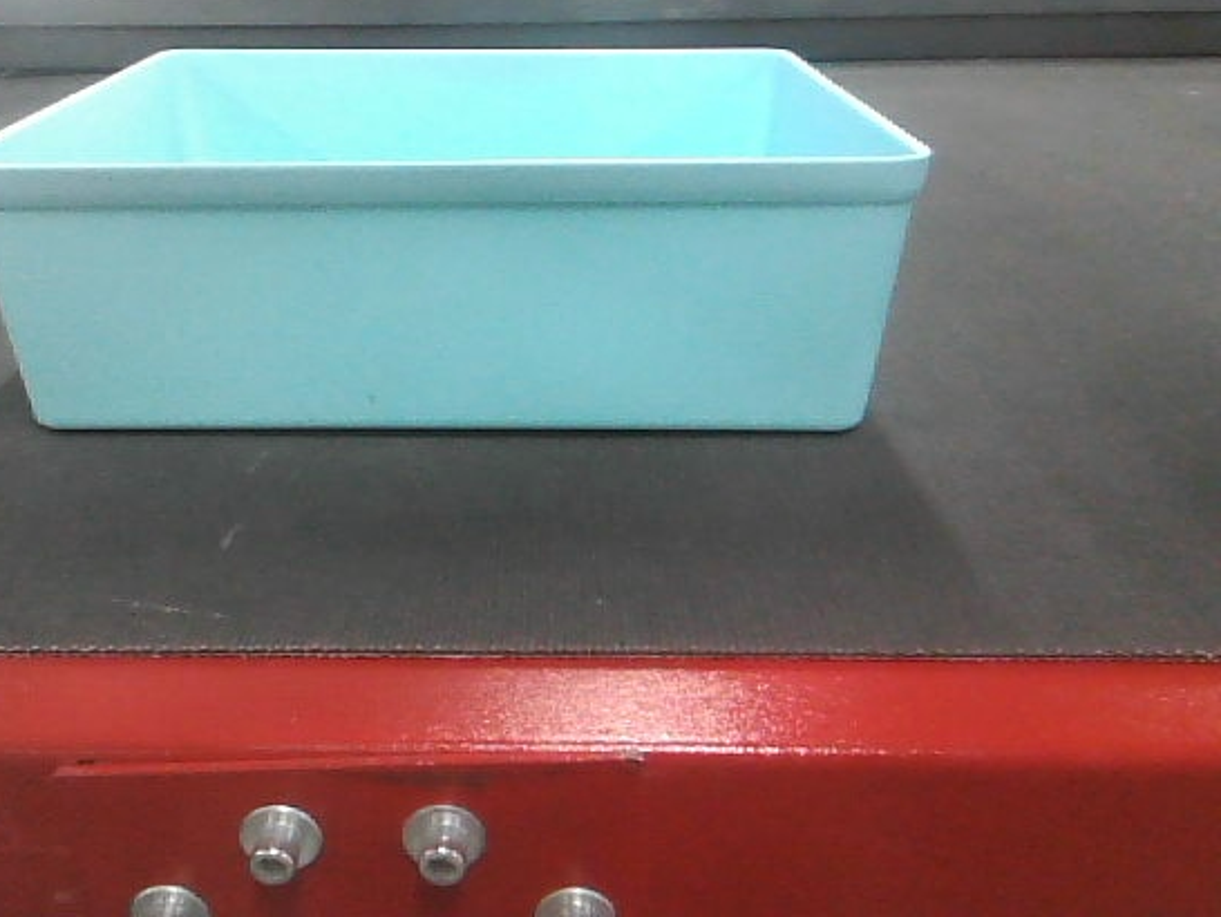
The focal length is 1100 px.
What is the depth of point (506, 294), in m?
0.372
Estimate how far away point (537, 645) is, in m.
0.287
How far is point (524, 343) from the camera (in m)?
0.380
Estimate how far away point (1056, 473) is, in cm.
36.4
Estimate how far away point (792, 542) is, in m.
0.330
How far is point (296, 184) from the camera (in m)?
0.352
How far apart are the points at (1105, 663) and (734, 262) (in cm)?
15.8
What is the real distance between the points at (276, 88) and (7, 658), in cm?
36.1
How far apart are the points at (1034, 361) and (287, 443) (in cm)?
30.0
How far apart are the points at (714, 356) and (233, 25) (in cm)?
88.0
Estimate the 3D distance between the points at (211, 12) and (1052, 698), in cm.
103.8
